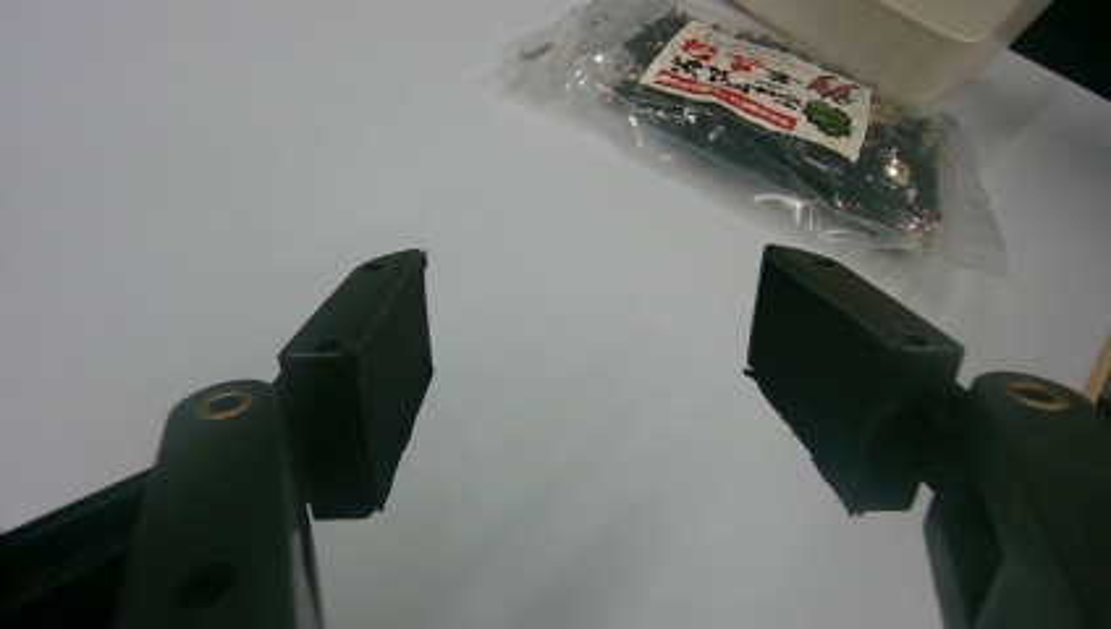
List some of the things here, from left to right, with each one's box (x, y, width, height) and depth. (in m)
clear plastic food bag: [503, 0, 503, 270], 0.313 m
white plastic container: [731, 0, 320, 102], 0.359 m

